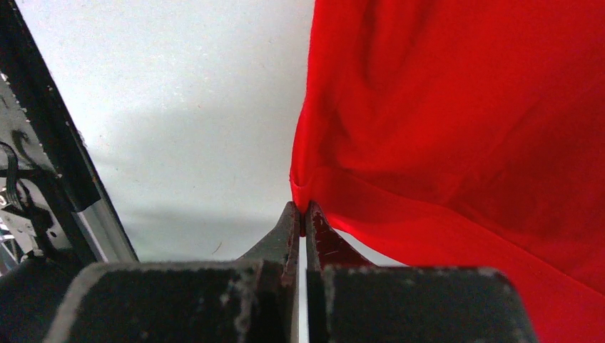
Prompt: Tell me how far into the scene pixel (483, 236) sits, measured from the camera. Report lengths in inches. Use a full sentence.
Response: From the lens, pixel (483, 236) is about 5.5 in away.

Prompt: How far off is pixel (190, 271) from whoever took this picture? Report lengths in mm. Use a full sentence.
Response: Pixel (190, 271) appears at a camera distance of 34 mm.

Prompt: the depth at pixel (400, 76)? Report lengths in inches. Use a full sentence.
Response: The distance between the lens and pixel (400, 76) is 4.8 in.

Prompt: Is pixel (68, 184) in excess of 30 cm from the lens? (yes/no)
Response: no

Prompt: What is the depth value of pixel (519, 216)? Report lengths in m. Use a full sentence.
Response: The distance between the lens and pixel (519, 216) is 0.133 m.

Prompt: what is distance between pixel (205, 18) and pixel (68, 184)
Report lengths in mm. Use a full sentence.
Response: The segment joining pixel (205, 18) and pixel (68, 184) has a length of 173 mm.

